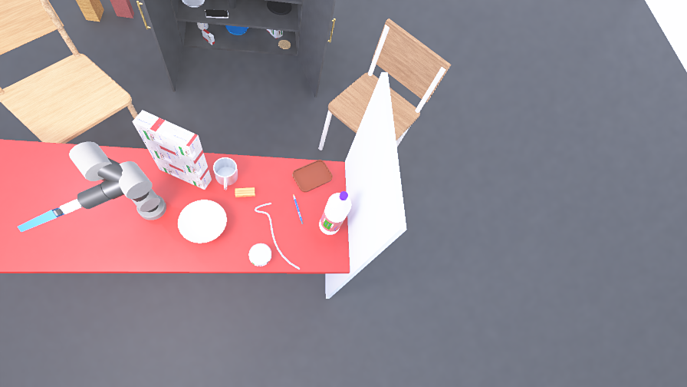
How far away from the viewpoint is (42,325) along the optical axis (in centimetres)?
170.4

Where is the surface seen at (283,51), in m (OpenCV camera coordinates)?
(-0.469, -1.109, 2.720)

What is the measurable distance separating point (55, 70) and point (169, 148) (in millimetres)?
1127

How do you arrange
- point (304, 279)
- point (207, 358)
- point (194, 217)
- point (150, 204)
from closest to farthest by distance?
point (150, 204)
point (194, 217)
point (207, 358)
point (304, 279)

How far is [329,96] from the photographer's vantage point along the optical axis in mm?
2648

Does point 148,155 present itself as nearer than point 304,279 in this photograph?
Yes

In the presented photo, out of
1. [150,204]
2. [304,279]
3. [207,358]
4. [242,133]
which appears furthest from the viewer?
[242,133]

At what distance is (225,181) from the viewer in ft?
4.610

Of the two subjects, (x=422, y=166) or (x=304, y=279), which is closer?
(x=304, y=279)

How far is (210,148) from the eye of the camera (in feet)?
7.455

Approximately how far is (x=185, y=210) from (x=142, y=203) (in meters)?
0.155

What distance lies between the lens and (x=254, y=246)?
135.6 cm

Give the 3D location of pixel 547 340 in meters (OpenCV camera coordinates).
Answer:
(1.277, 0.921, 2.189)

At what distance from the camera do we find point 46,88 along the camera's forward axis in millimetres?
1725

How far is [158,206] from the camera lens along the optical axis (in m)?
1.344

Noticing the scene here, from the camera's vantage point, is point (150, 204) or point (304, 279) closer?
point (150, 204)

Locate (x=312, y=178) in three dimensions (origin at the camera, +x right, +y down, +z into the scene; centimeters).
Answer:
(-13.9, -6.7, 156.4)

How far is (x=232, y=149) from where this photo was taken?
7.553ft

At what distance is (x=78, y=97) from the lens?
5.709 feet

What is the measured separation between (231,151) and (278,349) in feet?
4.105

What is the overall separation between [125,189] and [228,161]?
1.710 ft

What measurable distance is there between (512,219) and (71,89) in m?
2.786

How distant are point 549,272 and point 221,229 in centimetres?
219.2
